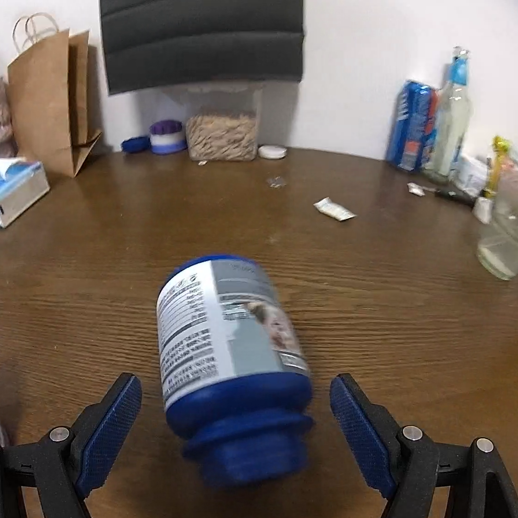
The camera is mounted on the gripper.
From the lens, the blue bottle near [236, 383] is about 0.09 meters away.
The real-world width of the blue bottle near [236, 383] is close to 0.05 meters.
